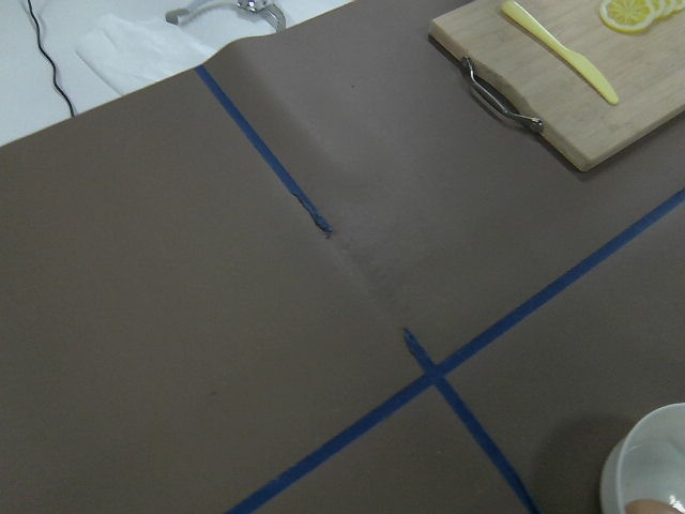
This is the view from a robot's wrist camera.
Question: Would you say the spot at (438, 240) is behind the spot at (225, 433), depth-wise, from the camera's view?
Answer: Yes.

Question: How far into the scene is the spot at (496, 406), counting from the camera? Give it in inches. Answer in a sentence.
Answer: The distance between the camera and the spot at (496, 406) comes out to 14.4 in.

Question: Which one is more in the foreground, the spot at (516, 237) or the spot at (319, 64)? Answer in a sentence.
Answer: Weighing the spot at (516, 237) against the spot at (319, 64) for camera distance, the nearer is the spot at (516, 237).

